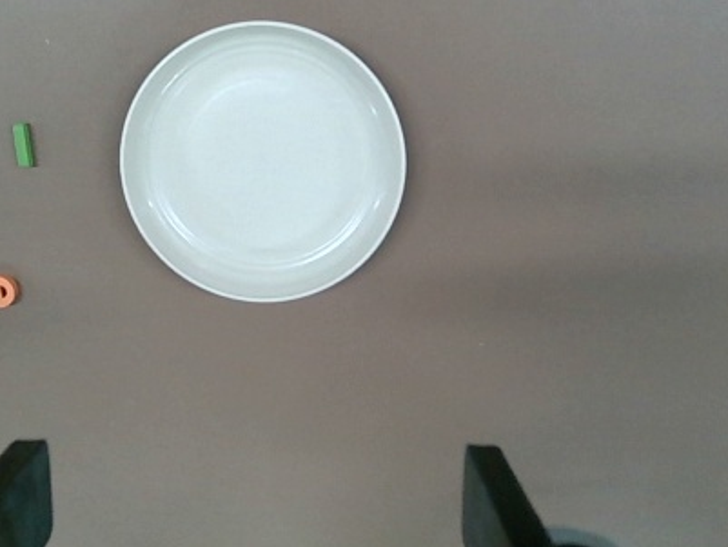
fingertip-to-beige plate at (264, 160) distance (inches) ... 14.1
